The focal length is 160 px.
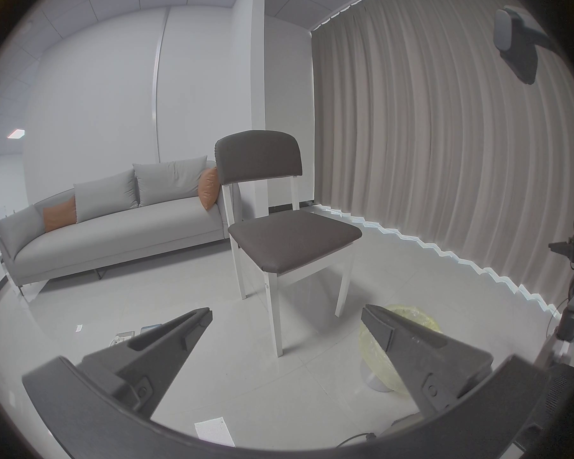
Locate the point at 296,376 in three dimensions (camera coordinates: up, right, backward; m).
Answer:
(-0.520, 0.037, -0.466)

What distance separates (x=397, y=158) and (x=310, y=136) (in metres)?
1.275

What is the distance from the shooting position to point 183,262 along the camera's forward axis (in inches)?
44.46

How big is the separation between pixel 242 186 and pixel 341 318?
4.335 ft

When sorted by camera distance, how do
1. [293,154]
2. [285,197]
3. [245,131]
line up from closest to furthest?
[245,131] < [293,154] < [285,197]

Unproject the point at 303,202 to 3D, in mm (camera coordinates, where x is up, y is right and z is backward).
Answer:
(401, 247, -2481)

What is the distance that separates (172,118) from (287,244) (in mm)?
1870

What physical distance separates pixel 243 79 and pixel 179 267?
1.576 metres

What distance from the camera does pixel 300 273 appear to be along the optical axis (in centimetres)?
44.9

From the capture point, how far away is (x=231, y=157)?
57.5 cm

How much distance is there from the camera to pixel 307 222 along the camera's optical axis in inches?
24.44

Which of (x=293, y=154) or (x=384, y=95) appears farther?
(x=384, y=95)

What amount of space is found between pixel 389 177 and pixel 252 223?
153.0 centimetres

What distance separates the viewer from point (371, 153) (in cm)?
156.0

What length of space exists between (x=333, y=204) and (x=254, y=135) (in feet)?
5.876

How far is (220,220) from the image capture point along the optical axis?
1.158m

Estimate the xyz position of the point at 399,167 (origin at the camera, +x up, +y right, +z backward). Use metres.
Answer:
(0.605, 1.094, -1.366)

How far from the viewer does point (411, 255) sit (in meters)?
1.158

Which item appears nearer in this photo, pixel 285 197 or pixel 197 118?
pixel 197 118

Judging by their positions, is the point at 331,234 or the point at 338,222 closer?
the point at 331,234

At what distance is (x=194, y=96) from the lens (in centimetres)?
129.7

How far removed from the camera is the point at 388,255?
118.9 cm

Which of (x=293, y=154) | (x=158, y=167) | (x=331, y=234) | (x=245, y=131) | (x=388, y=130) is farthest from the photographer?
(x=388, y=130)
